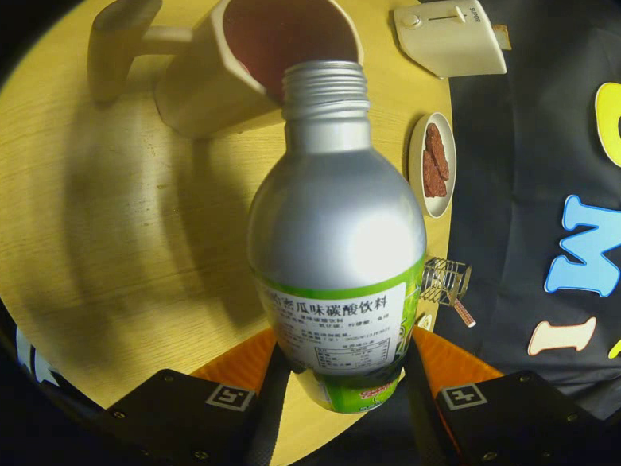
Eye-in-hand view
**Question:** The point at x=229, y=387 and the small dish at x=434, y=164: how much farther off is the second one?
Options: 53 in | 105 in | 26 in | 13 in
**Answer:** 13 in

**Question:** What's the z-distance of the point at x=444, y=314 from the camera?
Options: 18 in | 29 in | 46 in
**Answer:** 29 in

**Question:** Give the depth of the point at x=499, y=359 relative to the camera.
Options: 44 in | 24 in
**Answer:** 24 in

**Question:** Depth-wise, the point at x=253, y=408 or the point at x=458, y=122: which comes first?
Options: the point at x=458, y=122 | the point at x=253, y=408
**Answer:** the point at x=253, y=408

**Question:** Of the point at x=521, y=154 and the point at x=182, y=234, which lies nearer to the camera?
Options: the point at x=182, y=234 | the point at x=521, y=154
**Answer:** the point at x=182, y=234

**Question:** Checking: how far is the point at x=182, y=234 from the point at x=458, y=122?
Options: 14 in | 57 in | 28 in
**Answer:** 28 in

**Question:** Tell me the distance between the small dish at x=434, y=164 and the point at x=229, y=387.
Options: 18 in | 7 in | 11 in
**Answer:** 18 in

